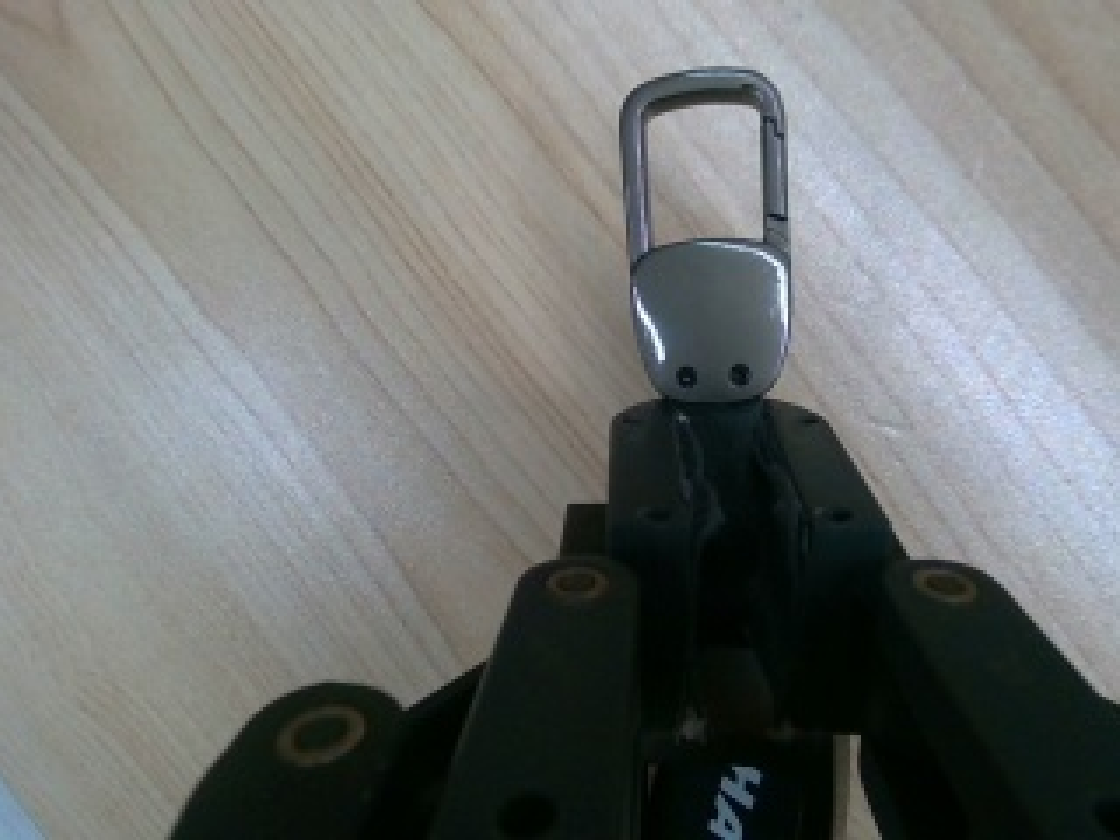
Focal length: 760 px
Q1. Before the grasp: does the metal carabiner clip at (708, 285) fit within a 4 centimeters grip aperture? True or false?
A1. true

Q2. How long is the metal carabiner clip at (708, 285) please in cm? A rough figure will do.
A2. around 3 centimeters

